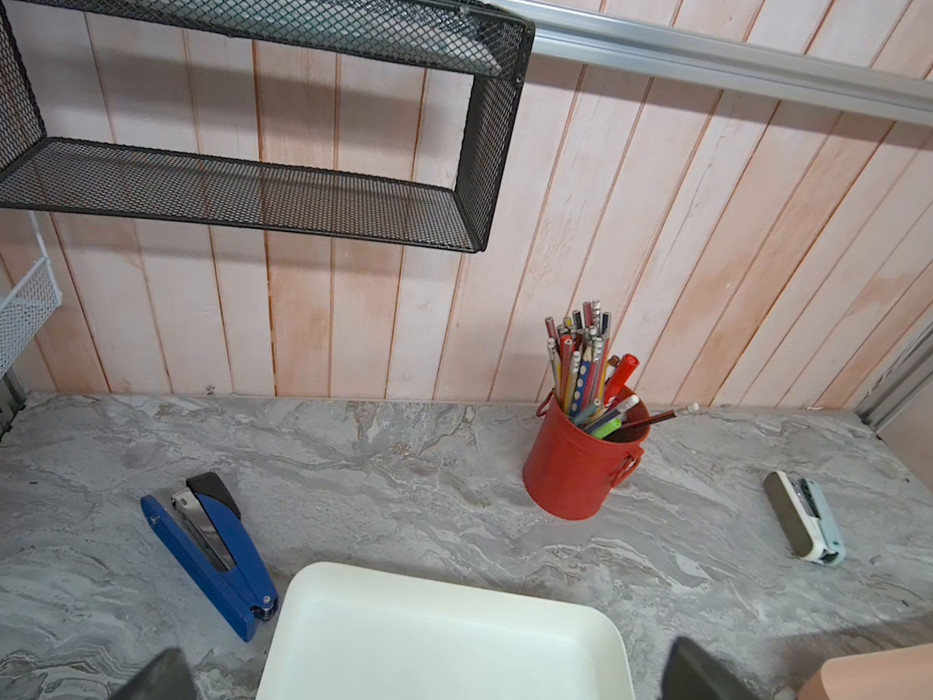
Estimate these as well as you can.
How far is it from the fingertips to the blue stapler near column 210, row 551 (inches)?
Answer: 14.3
